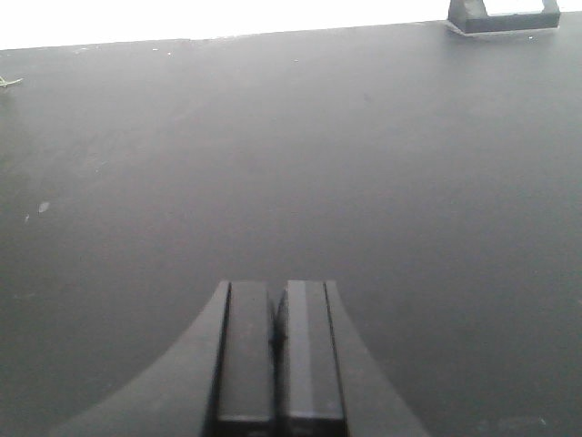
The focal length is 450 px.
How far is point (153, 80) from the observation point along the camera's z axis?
2.125ft

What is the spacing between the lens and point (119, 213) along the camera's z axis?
0.38 meters

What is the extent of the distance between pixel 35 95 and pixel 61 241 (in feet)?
1.20

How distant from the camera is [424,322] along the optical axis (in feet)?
0.86

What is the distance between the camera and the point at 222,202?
382 mm

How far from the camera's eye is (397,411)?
0.232 feet

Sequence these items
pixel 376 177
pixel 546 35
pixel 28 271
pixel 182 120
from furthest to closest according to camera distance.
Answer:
pixel 546 35 > pixel 182 120 > pixel 376 177 > pixel 28 271

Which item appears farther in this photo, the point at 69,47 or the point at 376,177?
the point at 69,47

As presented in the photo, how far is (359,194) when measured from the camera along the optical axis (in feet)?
1.24

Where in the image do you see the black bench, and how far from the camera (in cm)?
[468,18], 71.2 cm

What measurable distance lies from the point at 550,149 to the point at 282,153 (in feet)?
0.81

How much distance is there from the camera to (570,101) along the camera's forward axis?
0.49m

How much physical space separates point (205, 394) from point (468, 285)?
0.820 ft

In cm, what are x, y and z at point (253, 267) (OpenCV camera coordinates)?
(-1.9, 4.8, 31.1)

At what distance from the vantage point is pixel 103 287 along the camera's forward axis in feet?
1.00

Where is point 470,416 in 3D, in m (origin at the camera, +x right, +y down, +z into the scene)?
(0.089, 0.102, 0.212)

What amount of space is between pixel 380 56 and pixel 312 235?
42.7cm

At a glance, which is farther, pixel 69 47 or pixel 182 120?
pixel 69 47
